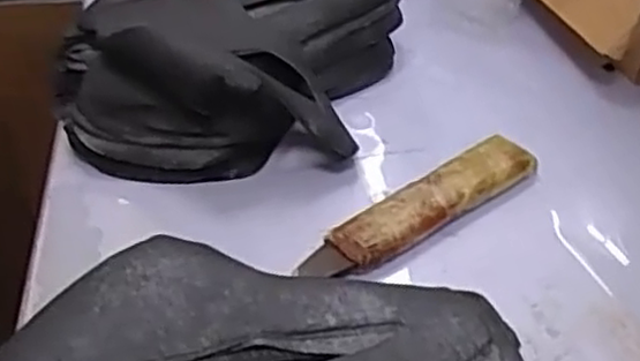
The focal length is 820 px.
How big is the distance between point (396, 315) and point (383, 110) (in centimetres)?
24.9

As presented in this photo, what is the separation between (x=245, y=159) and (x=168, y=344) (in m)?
0.164

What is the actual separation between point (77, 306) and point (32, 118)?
41.40 inches

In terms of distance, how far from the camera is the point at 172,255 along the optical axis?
0.475m

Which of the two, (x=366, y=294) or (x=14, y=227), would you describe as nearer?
(x=366, y=294)

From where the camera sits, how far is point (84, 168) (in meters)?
0.557

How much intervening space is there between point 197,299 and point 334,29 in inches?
10.31

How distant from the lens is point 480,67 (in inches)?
27.96

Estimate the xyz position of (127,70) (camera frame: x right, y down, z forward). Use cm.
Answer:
(-13.4, -7.6, 56.9)

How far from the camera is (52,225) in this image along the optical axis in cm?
52.6

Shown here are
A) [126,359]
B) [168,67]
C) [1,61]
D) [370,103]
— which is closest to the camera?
[126,359]

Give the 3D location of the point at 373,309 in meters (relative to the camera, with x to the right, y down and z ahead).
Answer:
(0.028, 0.069, 0.444)

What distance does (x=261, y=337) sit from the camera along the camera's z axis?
42.8 cm

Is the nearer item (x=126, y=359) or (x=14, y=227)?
(x=126, y=359)

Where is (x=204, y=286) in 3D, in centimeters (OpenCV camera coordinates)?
(-6.3, 5.8, 45.5)

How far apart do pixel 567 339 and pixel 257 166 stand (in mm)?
228

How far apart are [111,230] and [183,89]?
104 mm

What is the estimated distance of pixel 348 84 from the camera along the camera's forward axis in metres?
0.633

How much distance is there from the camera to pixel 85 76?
1.946 ft

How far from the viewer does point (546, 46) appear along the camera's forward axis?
697mm

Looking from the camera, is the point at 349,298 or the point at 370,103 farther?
the point at 370,103

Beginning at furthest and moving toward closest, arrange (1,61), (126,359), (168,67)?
1. (1,61)
2. (168,67)
3. (126,359)

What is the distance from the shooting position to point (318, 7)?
648 mm
